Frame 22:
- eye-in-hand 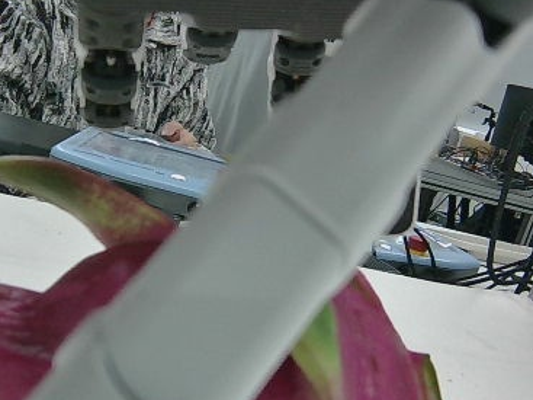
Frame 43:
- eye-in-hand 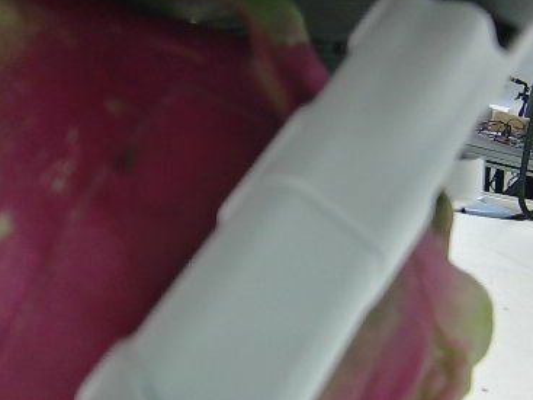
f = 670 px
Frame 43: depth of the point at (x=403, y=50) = 7 centimeters.
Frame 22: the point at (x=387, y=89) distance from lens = 7 centimeters.
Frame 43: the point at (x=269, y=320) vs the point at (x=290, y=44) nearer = The point at (x=269, y=320).
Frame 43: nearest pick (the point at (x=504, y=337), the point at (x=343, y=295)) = The point at (x=343, y=295).
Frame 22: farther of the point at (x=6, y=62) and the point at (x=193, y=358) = The point at (x=6, y=62).
